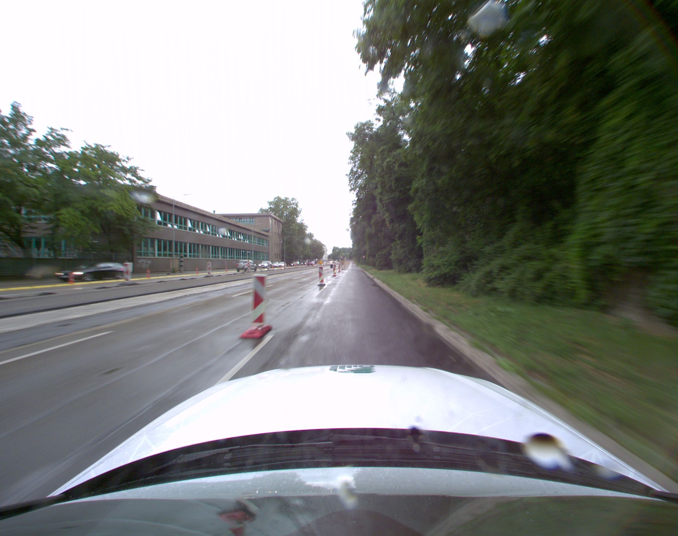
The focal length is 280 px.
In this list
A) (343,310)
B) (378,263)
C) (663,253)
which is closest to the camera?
(663,253)

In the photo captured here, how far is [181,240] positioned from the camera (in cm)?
4363

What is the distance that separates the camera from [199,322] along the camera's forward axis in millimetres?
7088

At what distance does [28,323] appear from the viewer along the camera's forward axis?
732 cm

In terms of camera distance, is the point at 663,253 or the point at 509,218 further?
the point at 509,218

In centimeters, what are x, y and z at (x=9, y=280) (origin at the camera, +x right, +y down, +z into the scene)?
(-2549, 93, 2237)

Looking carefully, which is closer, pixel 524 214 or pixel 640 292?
pixel 640 292

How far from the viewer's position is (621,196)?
202 inches

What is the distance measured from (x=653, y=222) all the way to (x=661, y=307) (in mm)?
1497

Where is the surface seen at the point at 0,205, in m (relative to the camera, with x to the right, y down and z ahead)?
(-24.85, -4.57, 21.05)

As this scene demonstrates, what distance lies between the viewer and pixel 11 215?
2051 cm

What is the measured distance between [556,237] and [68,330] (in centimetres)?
1371

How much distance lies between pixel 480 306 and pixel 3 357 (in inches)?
391

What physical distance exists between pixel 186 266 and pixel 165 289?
111ft

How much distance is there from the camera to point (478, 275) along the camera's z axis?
9.44 m

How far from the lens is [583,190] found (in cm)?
628

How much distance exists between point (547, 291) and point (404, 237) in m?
15.3

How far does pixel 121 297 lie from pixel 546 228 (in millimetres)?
15984

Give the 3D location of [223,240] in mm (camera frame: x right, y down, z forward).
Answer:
(-23601, -5627, 57411)

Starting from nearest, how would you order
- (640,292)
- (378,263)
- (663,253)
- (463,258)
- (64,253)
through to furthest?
(663,253)
(640,292)
(463,258)
(64,253)
(378,263)

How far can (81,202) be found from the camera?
25.1 metres

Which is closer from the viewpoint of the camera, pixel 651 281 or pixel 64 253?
pixel 651 281

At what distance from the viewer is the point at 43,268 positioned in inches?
980
